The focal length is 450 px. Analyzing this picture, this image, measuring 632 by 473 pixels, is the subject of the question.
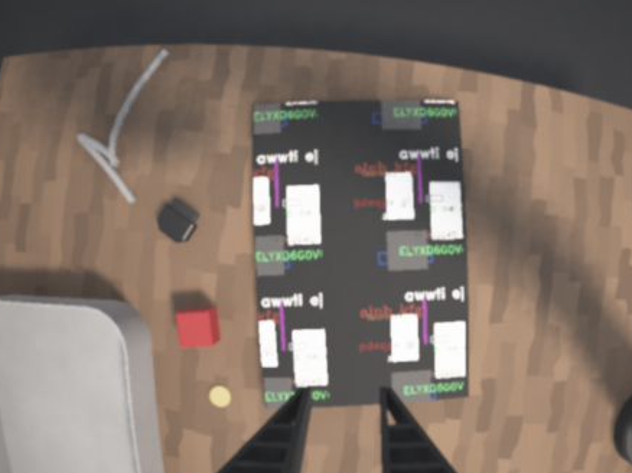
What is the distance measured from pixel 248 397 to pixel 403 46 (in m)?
1.05

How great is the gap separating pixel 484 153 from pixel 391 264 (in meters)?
0.12

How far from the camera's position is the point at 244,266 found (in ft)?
1.20

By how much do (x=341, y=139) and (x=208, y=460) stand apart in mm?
298

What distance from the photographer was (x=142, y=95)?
374mm

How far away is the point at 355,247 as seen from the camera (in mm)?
352

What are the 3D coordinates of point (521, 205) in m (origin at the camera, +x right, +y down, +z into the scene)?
(0.174, -0.028, 0.356)

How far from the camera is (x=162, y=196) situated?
1.212ft

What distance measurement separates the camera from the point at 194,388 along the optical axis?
0.36 metres

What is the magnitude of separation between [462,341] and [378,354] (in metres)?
0.07

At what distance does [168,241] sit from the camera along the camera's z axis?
368 mm

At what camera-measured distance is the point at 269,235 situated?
13.98 inches

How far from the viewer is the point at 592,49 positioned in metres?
1.12

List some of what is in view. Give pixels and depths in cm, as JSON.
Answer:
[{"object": "tray", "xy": [65, 423], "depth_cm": 36.4}, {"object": "cube", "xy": [198, 326], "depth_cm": 33.6}, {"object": "coin", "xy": [220, 395], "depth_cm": 35.9}, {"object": "plug", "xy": [178, 221], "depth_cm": 35.6}, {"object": "book", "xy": [361, 250], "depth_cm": 35.2}]

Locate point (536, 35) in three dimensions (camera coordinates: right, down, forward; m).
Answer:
(0.624, -0.603, 1.125)
